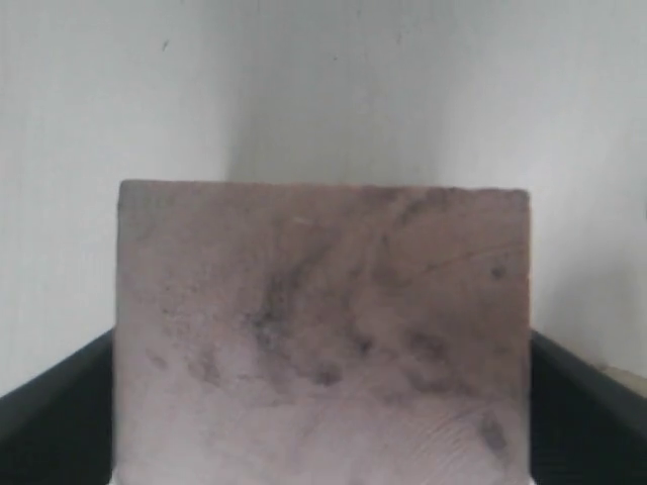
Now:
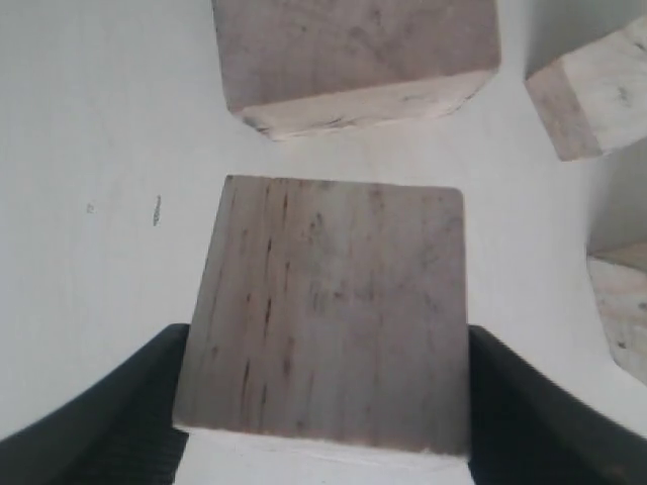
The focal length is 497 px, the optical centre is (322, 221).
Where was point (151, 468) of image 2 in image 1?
on the gripper
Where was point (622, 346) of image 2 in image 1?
out of view
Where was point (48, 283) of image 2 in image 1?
out of view
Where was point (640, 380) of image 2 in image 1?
out of view
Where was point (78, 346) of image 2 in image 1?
out of view
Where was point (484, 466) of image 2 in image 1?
on the gripper
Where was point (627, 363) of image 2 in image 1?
out of view
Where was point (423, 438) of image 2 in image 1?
on the gripper
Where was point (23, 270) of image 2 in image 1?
out of view
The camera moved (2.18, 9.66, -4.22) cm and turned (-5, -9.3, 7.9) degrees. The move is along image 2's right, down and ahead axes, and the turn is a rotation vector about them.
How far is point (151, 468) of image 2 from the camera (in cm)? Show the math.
In image 1: it moves with the camera, so can't triangulate
Depth ≈ 8.9 cm
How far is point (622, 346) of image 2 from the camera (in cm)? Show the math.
In image 1: out of view, so can't triangulate
Depth ≈ 20.7 cm
